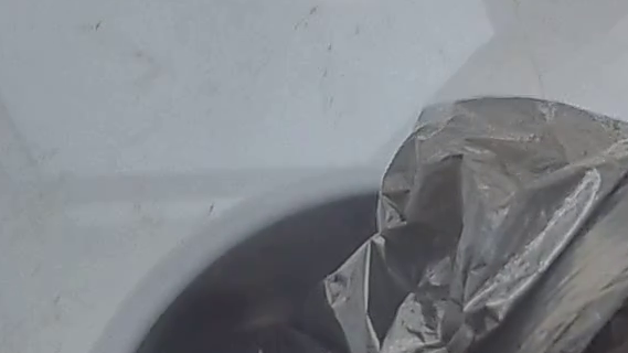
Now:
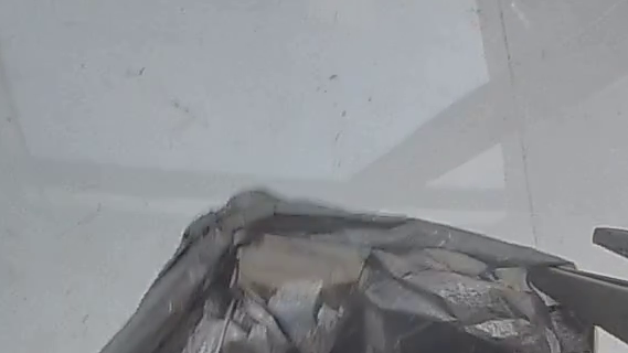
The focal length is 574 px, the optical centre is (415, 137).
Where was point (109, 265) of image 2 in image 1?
[82, 239]
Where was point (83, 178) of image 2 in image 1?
[45, 147]
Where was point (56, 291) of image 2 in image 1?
[24, 275]
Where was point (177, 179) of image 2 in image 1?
[150, 137]
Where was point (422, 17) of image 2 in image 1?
out of view
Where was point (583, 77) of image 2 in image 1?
out of view
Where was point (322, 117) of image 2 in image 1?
[309, 56]
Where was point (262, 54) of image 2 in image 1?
out of view
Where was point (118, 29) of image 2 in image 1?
out of view
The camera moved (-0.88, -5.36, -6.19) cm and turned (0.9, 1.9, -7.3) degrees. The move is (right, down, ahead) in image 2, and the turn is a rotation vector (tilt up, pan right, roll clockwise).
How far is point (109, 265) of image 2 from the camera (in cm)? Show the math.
In image 1: (82, 239)
Lens distortion: too large to triangulate
Depth ≈ 40.3 cm
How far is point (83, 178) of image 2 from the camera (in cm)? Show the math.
In image 1: (45, 147)
Lens distortion: too large to triangulate
Depth ≈ 41.4 cm
